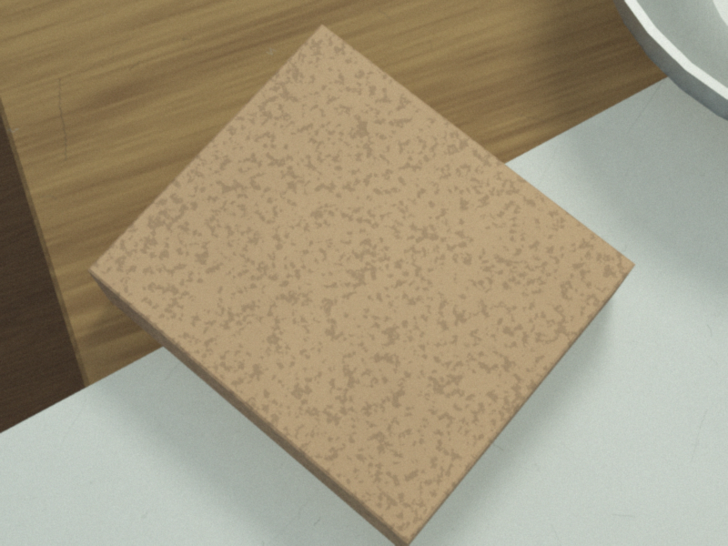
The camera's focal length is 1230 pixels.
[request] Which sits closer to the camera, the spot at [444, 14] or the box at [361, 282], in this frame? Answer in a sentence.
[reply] Weighing the spot at [444, 14] against the box at [361, 282] for camera distance, the nearer is the box at [361, 282].
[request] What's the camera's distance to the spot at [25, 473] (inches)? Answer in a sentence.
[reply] The distance from the camera to the spot at [25, 473] comes out to 15.6 in.
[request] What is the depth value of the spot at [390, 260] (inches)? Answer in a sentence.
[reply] From the viewpoint of this photo, the spot at [390, 260] is 15.0 in away.
